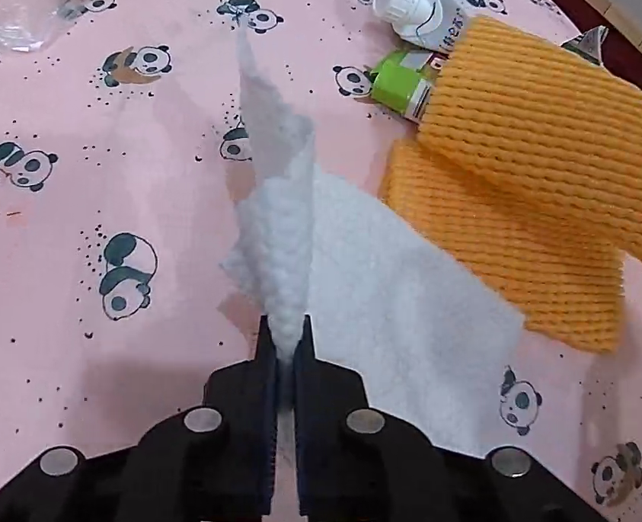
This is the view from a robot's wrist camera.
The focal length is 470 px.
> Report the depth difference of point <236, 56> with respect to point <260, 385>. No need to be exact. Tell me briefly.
12 cm behind.
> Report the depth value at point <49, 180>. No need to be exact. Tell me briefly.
The depth is 17 cm.
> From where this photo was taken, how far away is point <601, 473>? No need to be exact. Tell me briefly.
17 cm, roughly.
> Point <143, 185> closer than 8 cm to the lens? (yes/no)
No
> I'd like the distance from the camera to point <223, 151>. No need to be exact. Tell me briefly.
Estimated at 19 cm.
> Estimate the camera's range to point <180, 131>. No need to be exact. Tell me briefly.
Roughly 19 cm.
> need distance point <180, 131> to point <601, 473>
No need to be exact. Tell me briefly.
It's about 24 cm.
